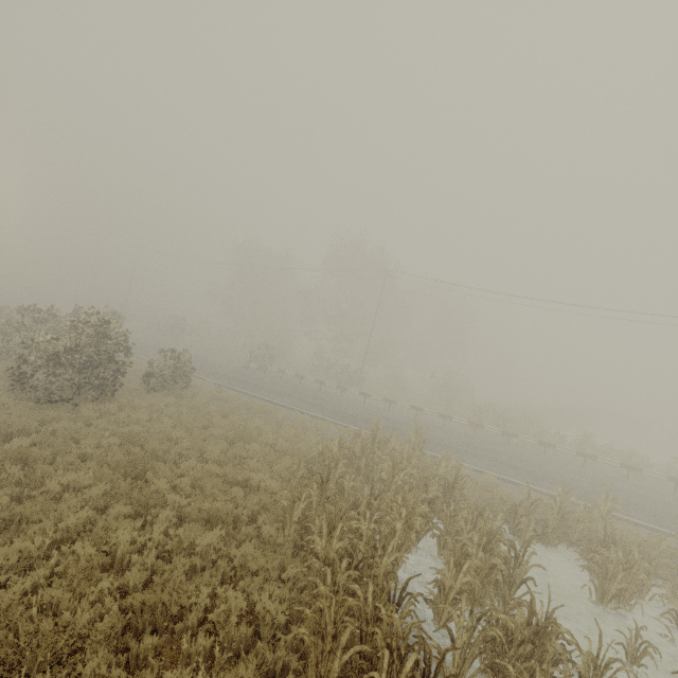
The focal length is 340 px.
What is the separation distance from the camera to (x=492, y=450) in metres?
18.3

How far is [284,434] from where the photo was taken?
46.5ft

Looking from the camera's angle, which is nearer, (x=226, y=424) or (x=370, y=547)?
(x=370, y=547)

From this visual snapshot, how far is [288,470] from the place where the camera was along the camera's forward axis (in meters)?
10.5

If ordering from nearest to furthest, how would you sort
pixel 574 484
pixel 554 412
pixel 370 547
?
pixel 370 547 < pixel 574 484 < pixel 554 412

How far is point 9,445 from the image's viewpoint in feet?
29.1

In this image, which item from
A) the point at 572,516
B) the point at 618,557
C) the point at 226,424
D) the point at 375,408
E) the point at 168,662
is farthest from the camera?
the point at 375,408

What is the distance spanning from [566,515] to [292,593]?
871 centimetres

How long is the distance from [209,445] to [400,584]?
7.35 meters

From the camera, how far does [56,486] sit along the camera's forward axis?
7254mm

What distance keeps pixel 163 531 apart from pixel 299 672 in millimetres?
3883

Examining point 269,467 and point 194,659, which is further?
point 269,467

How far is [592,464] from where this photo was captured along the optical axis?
20.7 meters

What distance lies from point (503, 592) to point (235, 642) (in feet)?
18.1

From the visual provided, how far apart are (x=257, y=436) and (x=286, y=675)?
9.56 metres

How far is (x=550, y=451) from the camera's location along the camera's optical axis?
70.9 ft

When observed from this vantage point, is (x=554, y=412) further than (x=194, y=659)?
Yes

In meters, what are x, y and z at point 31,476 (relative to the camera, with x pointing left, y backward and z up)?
(7.14, -7.86, -3.18)

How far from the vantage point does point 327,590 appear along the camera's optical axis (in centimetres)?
505

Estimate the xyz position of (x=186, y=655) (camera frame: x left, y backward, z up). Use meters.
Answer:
(2.07, -4.61, -4.30)

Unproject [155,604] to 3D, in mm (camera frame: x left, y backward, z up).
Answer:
(2794, -5152, -4033)

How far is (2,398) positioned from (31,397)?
1.21m
